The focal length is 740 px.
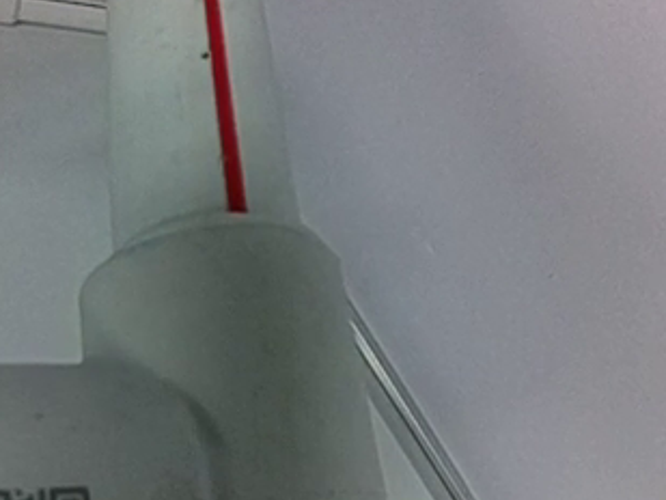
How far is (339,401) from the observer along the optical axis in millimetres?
77

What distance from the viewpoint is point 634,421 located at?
47.8 centimetres

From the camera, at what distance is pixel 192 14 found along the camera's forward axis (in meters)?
0.097

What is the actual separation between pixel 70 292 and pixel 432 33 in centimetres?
30.1

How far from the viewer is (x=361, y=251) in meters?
0.605

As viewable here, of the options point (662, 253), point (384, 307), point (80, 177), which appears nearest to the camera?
point (662, 253)

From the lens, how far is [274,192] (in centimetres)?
9.0

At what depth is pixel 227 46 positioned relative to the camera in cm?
9.6

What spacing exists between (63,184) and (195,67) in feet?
1.502

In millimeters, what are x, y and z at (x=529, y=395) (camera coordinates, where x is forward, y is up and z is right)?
(537, -107, 148)

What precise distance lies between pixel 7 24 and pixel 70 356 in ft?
0.930

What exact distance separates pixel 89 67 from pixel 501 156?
331 millimetres

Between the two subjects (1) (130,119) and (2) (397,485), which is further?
(2) (397,485)

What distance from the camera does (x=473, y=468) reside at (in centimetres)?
60.3

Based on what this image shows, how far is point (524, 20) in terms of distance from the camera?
17.25 inches

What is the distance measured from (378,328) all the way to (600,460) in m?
0.214

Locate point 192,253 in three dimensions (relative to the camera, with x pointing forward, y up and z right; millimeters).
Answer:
(79, 0, -15)

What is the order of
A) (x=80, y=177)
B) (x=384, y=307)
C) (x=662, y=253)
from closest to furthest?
(x=662, y=253) → (x=80, y=177) → (x=384, y=307)

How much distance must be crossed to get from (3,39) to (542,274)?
0.446 metres

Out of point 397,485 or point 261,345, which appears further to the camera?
point 397,485

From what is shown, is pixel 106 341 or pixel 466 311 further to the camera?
pixel 466 311

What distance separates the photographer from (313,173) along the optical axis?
0.611m

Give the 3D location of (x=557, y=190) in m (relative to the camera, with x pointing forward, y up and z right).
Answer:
(0.466, 0.039, 0.145)
